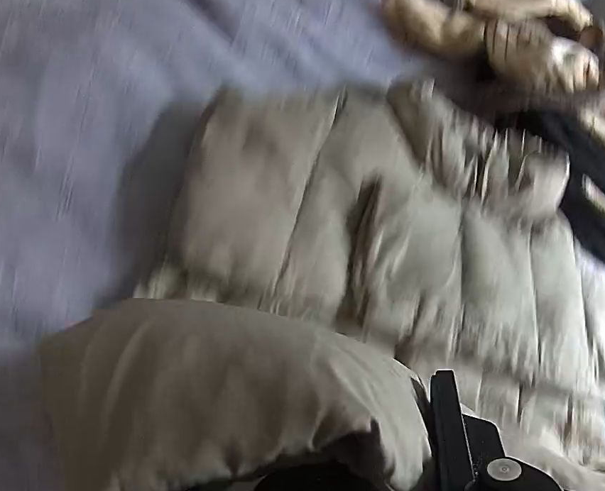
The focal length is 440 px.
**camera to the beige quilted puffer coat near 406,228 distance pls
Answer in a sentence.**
It's 37.2 centimetres away.

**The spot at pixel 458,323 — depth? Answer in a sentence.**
That's 35.4 centimetres.

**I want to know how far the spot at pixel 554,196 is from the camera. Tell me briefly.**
46.3 centimetres from the camera.

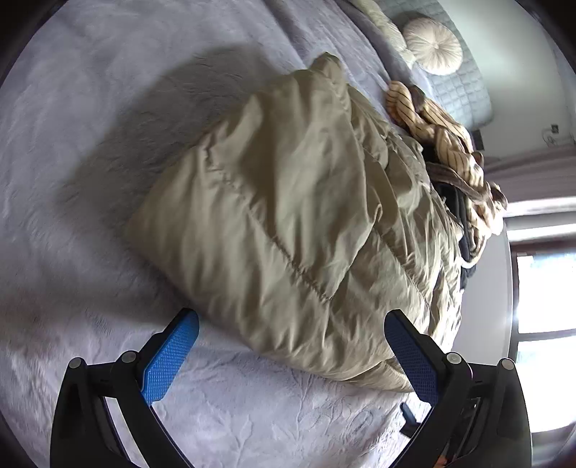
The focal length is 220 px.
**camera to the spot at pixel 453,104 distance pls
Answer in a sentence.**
It's 98.4 centimetres away.

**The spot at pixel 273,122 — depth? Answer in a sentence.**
That's 11.0 centimetres.

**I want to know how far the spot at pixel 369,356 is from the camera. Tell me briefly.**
14.0 centimetres from the camera.

